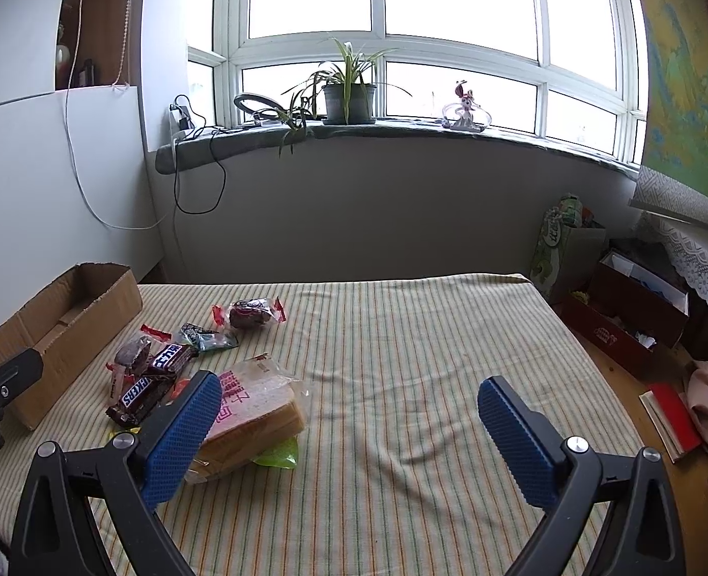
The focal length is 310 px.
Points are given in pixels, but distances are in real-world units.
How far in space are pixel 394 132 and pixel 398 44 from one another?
34.20 inches

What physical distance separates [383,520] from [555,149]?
91.0 centimetres

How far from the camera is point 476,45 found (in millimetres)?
1114

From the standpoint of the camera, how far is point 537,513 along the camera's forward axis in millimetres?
156

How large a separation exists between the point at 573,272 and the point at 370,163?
2.108 feet

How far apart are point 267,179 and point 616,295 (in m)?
0.931

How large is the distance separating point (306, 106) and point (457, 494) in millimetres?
742

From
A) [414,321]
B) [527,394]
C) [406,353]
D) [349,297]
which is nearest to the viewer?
[527,394]

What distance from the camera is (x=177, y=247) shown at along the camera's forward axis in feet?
2.602

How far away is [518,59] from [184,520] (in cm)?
188.4

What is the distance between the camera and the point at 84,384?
246mm

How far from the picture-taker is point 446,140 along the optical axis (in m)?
0.679

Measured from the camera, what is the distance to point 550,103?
3.973ft

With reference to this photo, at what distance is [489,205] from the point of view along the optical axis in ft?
2.477

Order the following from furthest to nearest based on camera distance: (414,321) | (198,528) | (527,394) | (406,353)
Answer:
(414,321) > (406,353) > (527,394) > (198,528)

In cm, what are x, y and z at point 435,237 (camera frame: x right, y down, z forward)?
(21.5, -13.2, 79.7)

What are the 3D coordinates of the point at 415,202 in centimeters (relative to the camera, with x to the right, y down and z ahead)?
(15.3, -21.2, 75.2)

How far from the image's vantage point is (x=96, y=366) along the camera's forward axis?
273 mm

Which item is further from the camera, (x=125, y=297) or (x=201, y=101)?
(x=201, y=101)

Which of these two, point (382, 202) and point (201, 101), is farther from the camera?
point (201, 101)

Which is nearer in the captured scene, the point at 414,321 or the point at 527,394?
the point at 527,394

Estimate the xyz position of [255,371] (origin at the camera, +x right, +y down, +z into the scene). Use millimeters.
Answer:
(-73, 62, 220)

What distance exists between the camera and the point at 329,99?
2.113 feet
